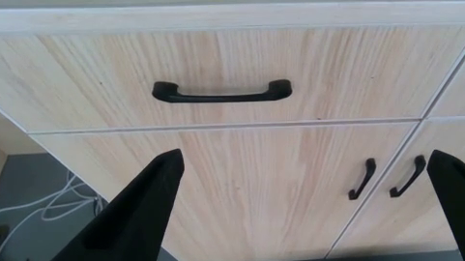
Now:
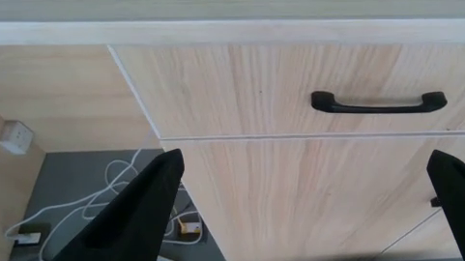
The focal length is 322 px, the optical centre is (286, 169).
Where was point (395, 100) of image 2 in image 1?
[244, 89]
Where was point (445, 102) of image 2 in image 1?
[290, 90]
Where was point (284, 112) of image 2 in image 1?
[138, 103]
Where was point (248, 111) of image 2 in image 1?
[101, 103]
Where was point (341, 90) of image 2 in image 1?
[182, 80]
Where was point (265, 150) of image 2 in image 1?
[143, 142]
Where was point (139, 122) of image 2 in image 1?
hidden
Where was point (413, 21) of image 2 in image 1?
[209, 8]
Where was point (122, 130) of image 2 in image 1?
hidden
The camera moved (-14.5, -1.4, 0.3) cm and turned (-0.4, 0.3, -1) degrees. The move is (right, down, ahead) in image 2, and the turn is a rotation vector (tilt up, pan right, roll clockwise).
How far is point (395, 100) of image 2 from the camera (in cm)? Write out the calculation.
Same point in image 1: (244, 89)
Lens distortion: small
Without the rotation = (244, 89) rotated by (0.4, -0.3, 1) degrees = (244, 86)
Disparity in x = 244 − 395 = -151 px
Pixels from centre = 244 − 286 = -42 px
Depth = (focal length × move right − pixels from centre × move ahead) / disparity = (322 × (-14.5) − (-42) × 0.3) / (-151) = (-4669 − (-12.6)) / (-151) = -4656.4 / (-151) = 30.8 cm
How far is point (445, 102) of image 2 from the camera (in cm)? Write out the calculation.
Same point in image 1: (290, 90)
Lens distortion: small
Without the rotation = (290, 90) rotated by (0.4, -0.3, 1) degrees = (290, 88)
Disparity in x = 290 − 445 = -155 px
Pixels from centre = 290 − 286 = 4 px
Depth = (focal length × move right − pixels from centre × move ahead) / disparity = (322 × (-14.5) − 4 × 0.3) / (-155) = (-4669 − 1.2) / (-155) = -4670.2 / (-155) = 30.1 cm
